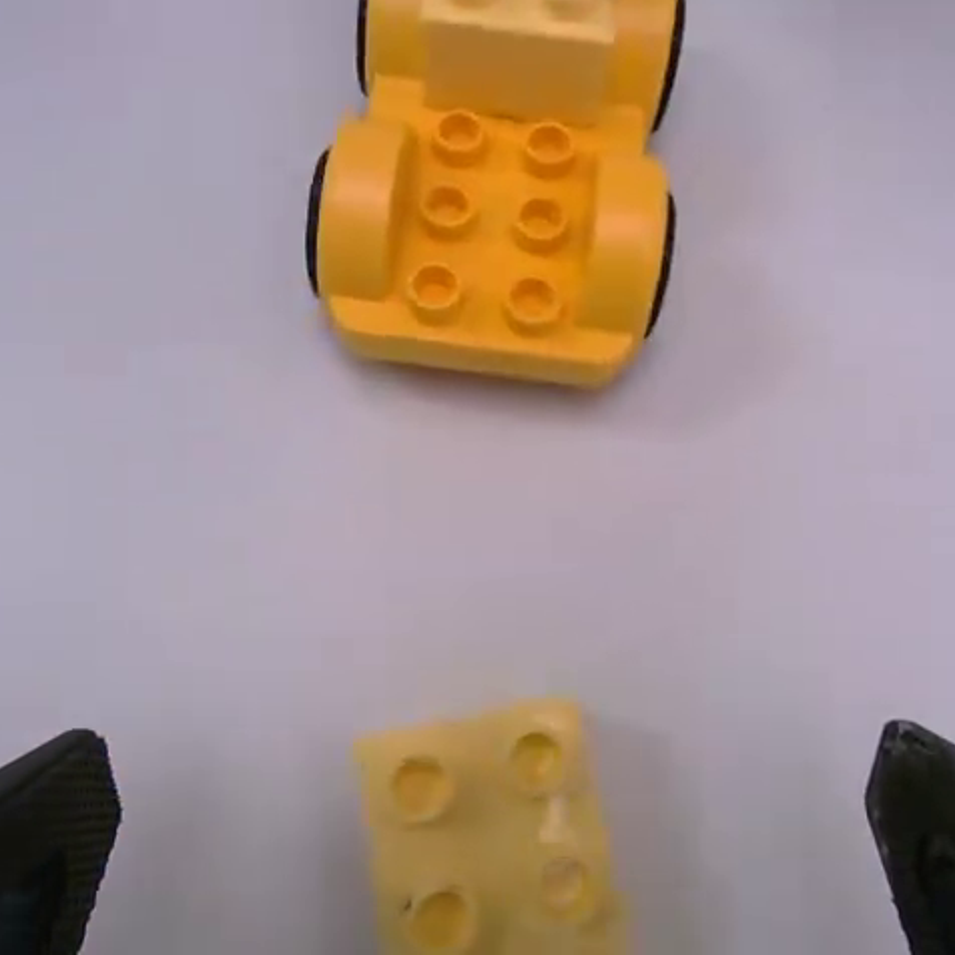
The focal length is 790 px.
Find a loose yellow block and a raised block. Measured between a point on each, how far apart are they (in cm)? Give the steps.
Loose yellow block: at (492, 837), depth ≈ 10.6 cm
Raised block: at (522, 61), depth ≈ 13.2 cm
Offset in the image plane ≈ 11.9 cm
Depth offset = 13.2 - 10.6 = 2.6 cm
Distance = sqrt(offset in the image plane^2 + depth offset^2) = sqrt(11.9^2 + 2.6^2) = 12.2 cm
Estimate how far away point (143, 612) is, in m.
0.132
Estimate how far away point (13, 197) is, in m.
0.156
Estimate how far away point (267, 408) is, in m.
0.144
